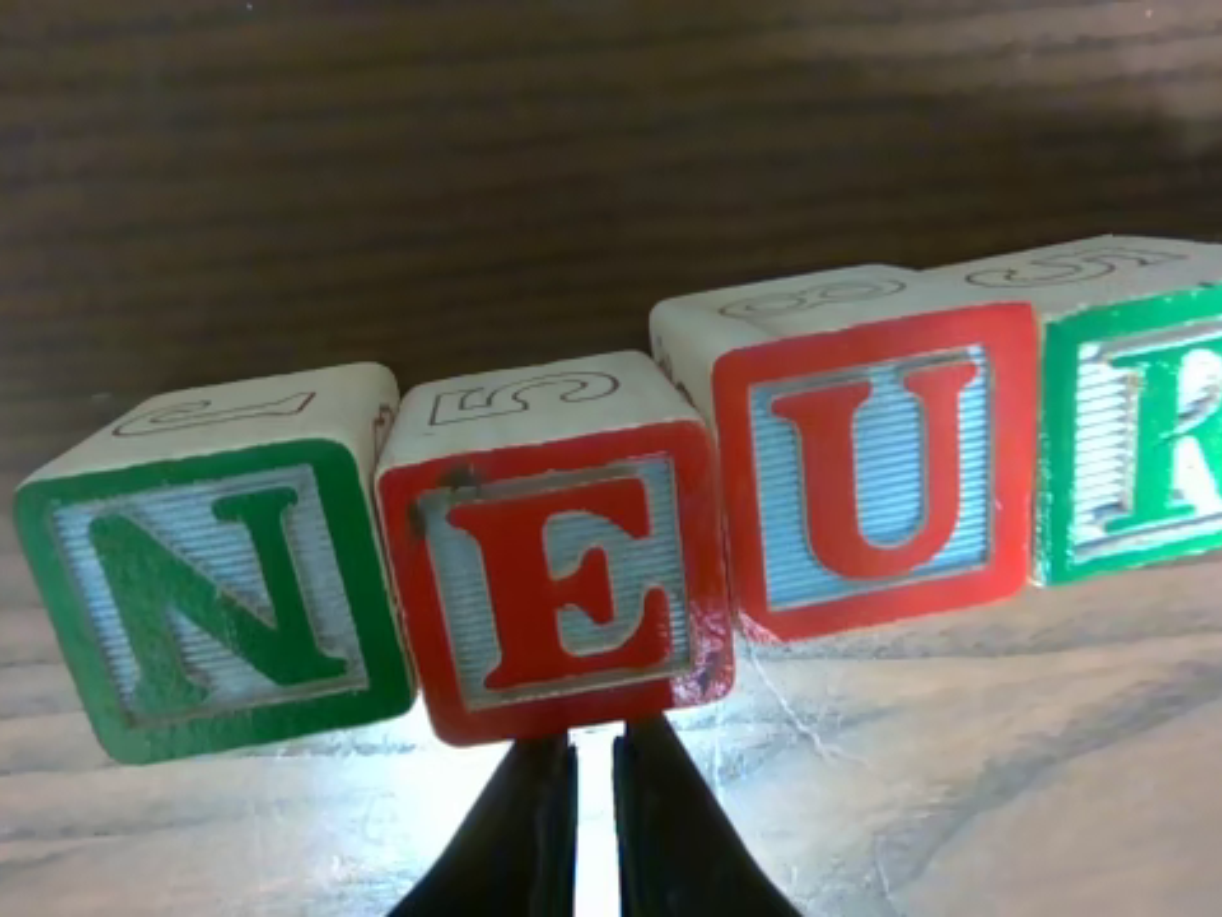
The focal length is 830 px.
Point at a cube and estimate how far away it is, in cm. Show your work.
Position in the image: (194, 520)
Endpoints: (41, 597), (375, 541)
Size in the image = √((375 − 41)² + (597 − 541)²) = 339 px
Actual size ≈ 2.9 cm
Depth = focal length × actual size ÷ size in the image = 830 × 2.9 ÷ 339 = 7.1 cm
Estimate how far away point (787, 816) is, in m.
0.13
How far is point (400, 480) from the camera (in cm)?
7.1
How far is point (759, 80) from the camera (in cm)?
9.2
